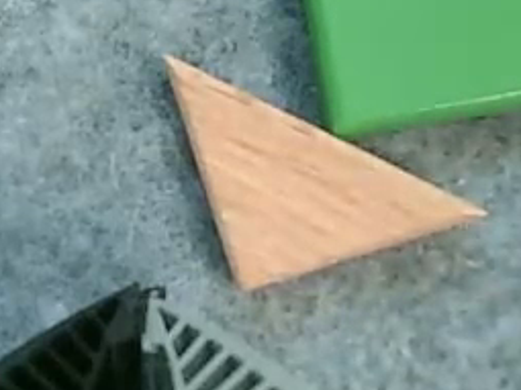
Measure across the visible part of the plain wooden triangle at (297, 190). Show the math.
Real size ≈ 2.4 cm
Endpoints: (249, 289), (326, 133)
Apparent size = √((326 − 249)² + (289 − 133)²) = 174 px
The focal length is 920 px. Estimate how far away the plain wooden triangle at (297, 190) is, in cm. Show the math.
Depth = focal length × real size ÷ apparent size = 920 × 2.4 ÷ 174 = 12.7 cm
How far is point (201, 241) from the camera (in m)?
0.135
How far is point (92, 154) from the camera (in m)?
0.136
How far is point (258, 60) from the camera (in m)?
0.136
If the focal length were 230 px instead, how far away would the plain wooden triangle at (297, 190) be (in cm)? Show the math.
Depth = focal length × real size ÷ apparent size = 230 × 2.4 ÷ 174 = 3.2 cm
